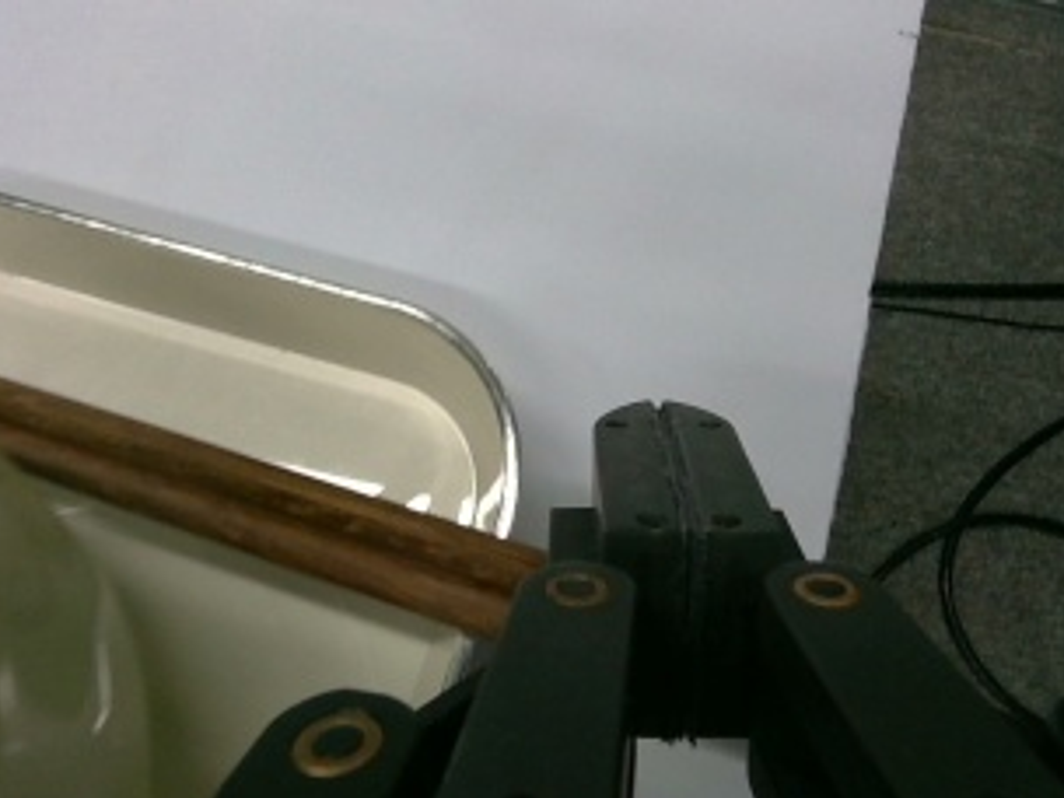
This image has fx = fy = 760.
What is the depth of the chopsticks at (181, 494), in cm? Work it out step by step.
Physical span ≈ 1.5 cm
Endpoints: (172, 524), (199, 441)
Apparent span = √((199 − 172)² + (524 − 441)²) = 87 px
Depth = focal length × physical span / apparent span = 760 × 1.5 / 87 = 13.1 cm
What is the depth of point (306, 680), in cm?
12.2
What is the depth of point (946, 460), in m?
0.785
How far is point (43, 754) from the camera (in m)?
0.068
